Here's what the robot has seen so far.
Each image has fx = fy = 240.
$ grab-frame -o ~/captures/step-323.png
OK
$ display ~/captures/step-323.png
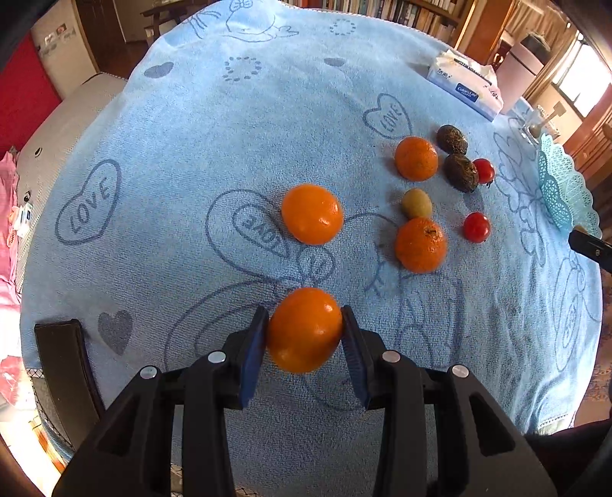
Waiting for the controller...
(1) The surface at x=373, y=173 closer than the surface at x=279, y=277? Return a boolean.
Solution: false
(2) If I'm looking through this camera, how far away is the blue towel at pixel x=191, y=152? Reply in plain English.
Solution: Seen from the camera, the blue towel at pixel x=191, y=152 lies at a depth of 0.175m.
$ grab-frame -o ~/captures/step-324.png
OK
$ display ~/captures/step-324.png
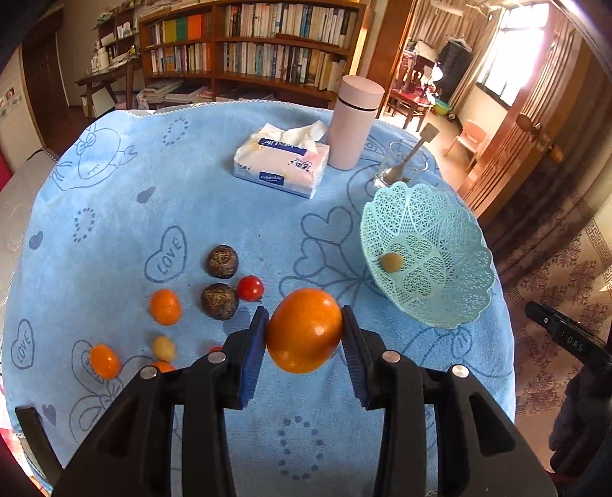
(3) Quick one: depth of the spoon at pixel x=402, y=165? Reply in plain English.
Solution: The scene depth at the spoon at pixel x=402, y=165 is 0.321m.
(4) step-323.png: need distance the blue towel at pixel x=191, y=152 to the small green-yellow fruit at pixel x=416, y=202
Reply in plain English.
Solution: The distance from the blue towel at pixel x=191, y=152 to the small green-yellow fruit at pixel x=416, y=202 is 0.189m.
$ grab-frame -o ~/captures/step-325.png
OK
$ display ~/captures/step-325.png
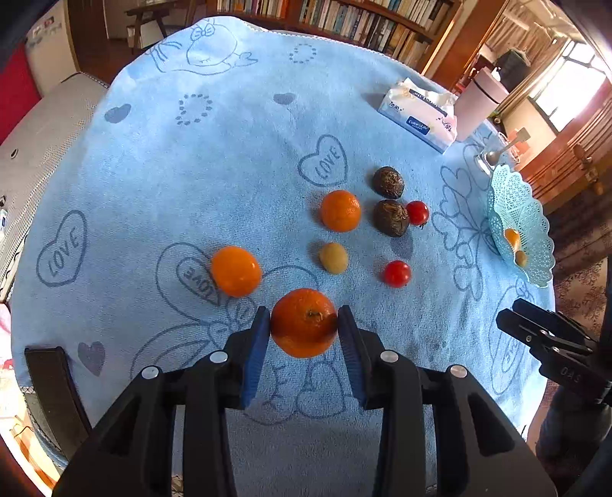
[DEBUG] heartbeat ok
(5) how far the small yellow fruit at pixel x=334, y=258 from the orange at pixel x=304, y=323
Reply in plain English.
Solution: In the real scene, the small yellow fruit at pixel x=334, y=258 and the orange at pixel x=304, y=323 are separated by 0.095m, point to point.
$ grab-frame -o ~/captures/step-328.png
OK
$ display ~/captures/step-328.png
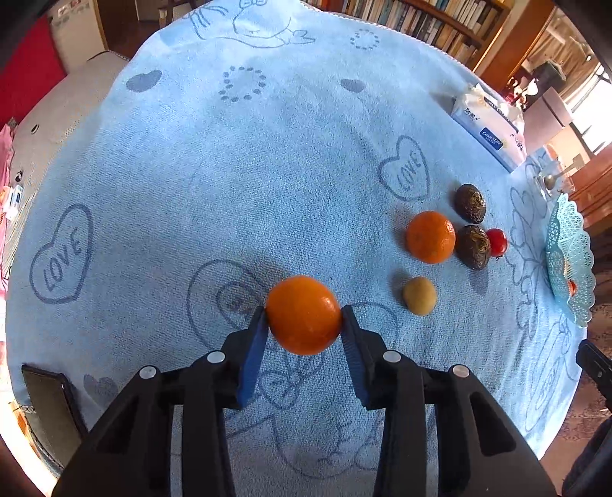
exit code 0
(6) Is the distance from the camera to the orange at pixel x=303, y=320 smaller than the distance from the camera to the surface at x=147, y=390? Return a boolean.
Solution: false
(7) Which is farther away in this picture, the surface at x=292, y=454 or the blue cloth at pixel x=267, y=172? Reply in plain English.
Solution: As for the surface at x=292, y=454 and the blue cloth at pixel x=267, y=172, the farther away is the blue cloth at pixel x=267, y=172.
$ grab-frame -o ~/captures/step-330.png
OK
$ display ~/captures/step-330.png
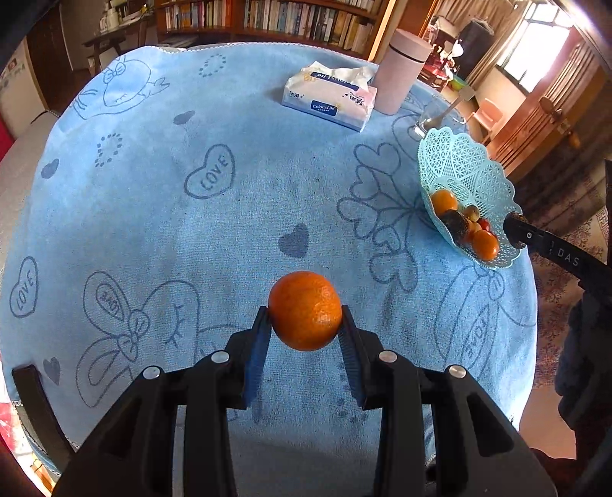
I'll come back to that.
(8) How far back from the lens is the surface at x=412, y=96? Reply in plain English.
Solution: The distance from the camera to the surface at x=412, y=96 is 0.383m.
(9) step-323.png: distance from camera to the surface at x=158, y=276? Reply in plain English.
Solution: The photo places the surface at x=158, y=276 at a depth of 0.142m.
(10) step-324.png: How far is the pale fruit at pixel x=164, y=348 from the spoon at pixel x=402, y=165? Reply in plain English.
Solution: The distance separating the pale fruit at pixel x=164, y=348 and the spoon at pixel x=402, y=165 is roughly 0.395m.
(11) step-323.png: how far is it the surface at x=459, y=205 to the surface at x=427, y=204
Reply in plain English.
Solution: Taking depth into account, the surface at x=459, y=205 and the surface at x=427, y=204 are 0.061m apart.
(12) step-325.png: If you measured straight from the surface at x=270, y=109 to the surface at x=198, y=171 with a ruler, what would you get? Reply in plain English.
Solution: The direct distance between the surface at x=270, y=109 and the surface at x=198, y=171 works out to 0.131m.
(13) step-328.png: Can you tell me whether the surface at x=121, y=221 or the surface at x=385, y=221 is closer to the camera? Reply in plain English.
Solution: Between the surface at x=121, y=221 and the surface at x=385, y=221, the lens is nearest to the surface at x=121, y=221.
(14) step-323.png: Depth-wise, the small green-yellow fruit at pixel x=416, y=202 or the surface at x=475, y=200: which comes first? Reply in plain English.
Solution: Checking the small green-yellow fruit at pixel x=416, y=202 against the surface at x=475, y=200, the one with less depth is the small green-yellow fruit at pixel x=416, y=202.
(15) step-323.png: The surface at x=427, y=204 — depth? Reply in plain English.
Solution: From where the picture was taken, the surface at x=427, y=204 is about 0.160m away.
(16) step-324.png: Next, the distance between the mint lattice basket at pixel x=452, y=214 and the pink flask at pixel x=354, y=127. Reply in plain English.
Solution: distance from the mint lattice basket at pixel x=452, y=214 to the pink flask at pixel x=354, y=127 is roughly 0.204m
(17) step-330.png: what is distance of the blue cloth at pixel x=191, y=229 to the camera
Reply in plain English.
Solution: The z-distance from the camera to the blue cloth at pixel x=191, y=229 is 0.220m.
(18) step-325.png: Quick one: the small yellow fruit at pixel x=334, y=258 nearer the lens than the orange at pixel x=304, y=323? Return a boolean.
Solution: false
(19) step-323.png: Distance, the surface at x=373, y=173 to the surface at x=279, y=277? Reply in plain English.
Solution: The direct distance between the surface at x=373, y=173 and the surface at x=279, y=277 works out to 0.116m.
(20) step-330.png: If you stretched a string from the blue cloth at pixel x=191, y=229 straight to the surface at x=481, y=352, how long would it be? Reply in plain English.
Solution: Measured in 3D, the distance from the blue cloth at pixel x=191, y=229 to the surface at x=481, y=352 is 0.375m.
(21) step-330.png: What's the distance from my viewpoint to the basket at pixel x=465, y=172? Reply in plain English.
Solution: The range from the camera to the basket at pixel x=465, y=172 is 0.304m.
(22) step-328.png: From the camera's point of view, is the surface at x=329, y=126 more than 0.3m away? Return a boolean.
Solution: false
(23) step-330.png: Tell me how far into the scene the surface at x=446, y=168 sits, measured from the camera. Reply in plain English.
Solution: The range from the camera to the surface at x=446, y=168 is 0.305m.
